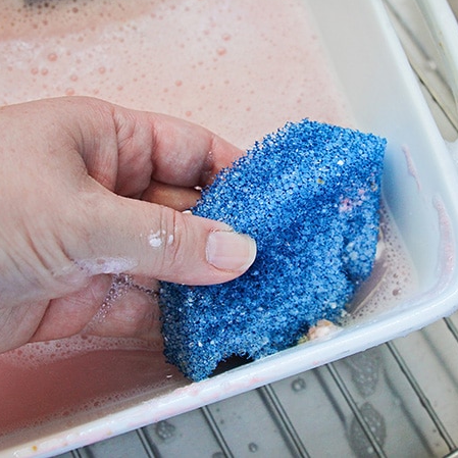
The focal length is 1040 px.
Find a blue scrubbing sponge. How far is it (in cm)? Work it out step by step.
Location: (293, 244)
Endpoints: (191, 378), (360, 132)
Apparent size = sqrt((360 - 191)^2 + (378 - 132)^2) = 298 px
Physical size ≈ 9.5 cm
Distance = focal length * physical size / apparent size = 1040 * 9.5 / 298 = 33.2 cm
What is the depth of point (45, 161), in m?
0.283
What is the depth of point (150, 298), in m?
0.350
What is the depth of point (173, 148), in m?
0.349
